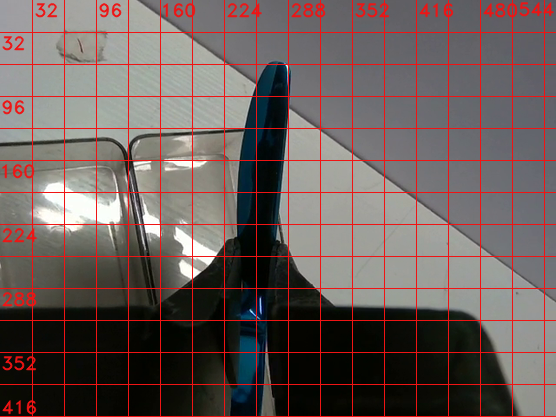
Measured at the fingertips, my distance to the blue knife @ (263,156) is 4 cm.
